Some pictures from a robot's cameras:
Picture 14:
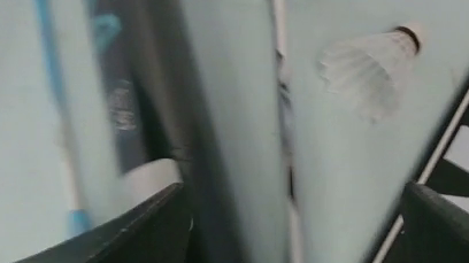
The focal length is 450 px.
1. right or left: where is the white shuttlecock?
right
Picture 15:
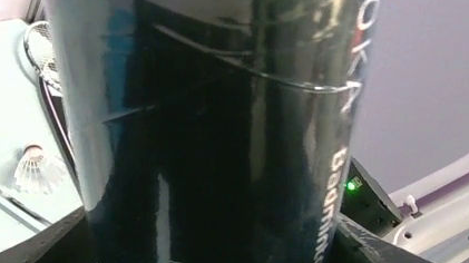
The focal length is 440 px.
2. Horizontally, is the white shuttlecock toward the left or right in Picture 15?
left
